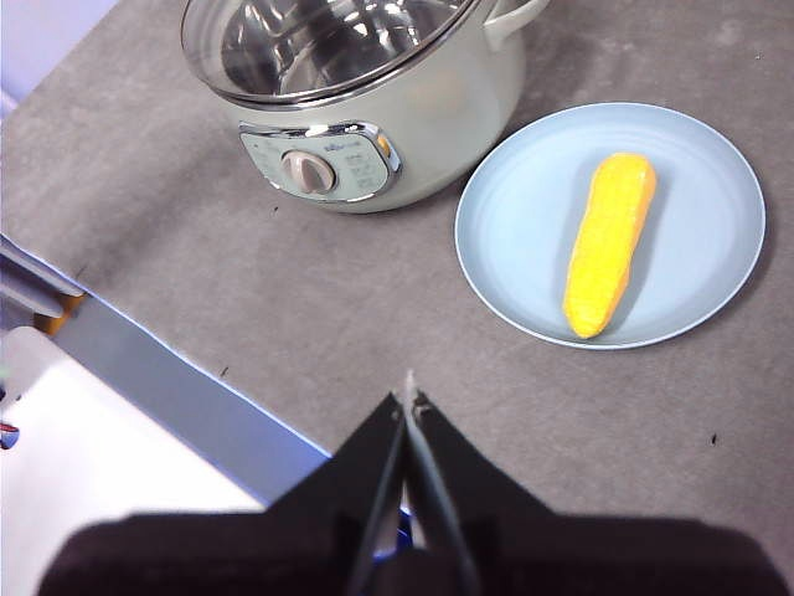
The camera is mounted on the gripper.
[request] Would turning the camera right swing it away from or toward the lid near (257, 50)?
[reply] Away from.
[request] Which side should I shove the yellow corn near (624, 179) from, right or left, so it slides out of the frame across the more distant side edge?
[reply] Right.
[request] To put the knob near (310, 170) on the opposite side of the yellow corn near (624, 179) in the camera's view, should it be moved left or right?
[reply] Right.
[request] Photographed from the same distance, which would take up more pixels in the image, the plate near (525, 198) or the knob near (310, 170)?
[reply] The plate.
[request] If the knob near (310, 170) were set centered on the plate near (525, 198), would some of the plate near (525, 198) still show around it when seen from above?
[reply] Yes.
